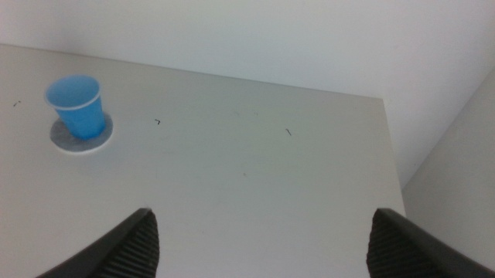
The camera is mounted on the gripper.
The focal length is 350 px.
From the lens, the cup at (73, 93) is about 49 cm away.
